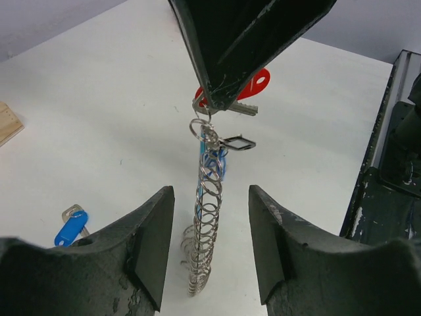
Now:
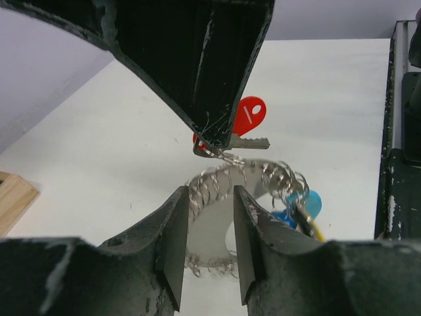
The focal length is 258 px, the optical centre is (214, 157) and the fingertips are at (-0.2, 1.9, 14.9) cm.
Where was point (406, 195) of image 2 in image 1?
[372, 209]
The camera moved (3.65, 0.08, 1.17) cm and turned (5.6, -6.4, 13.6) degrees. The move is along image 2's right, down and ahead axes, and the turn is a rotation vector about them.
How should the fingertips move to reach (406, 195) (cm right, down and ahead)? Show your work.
Match in image 1: (372, 209)
Lens distortion: small
With the camera's turn undone = (372, 209) rotated by (-5.6, 6.4, -13.6) degrees = (430, 194)
Disparity in x = 430 - 406 = 24 px
Pixels from centre = 430 - 214 = 216 px
Depth = (focal length * move right - pixels from centre * move ahead) / disparity = (258 * 3.65 - 216 * 1.17) / 24 = (941.7 - 252.72) / 24 = 688.98 / 24 = 28.7 cm
Right of the camera ≈ 21.7 cm
Down from the camera ≈ 4.3 cm
Offset = (right, down, depth) - fingertips = (21.7, 4.3, 28.7) - (-0.2, 1.9, 14.9) = (21.9, 2.4, 13.8) cm
Is that point where the fingertips would close? no
